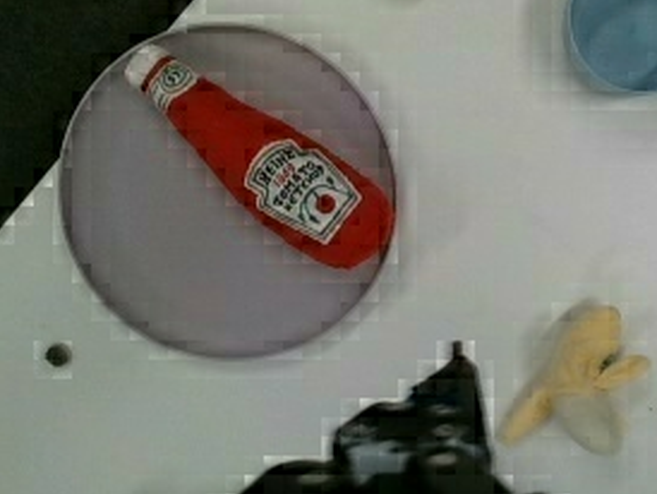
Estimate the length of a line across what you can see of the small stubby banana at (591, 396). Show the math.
Real size ~ 7.2 cm
Edge pixels: (545, 364), (621, 417)
Apparent size = sqrt((621 - 545)**2 + (417 - 364)**2) = 93 px
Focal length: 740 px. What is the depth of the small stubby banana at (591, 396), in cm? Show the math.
Depth = focal length * real size / apparent size = 740 * 7.2 / 93 = 57.3 cm
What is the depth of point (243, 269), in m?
0.58
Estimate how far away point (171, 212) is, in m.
0.58
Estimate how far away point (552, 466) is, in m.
0.57
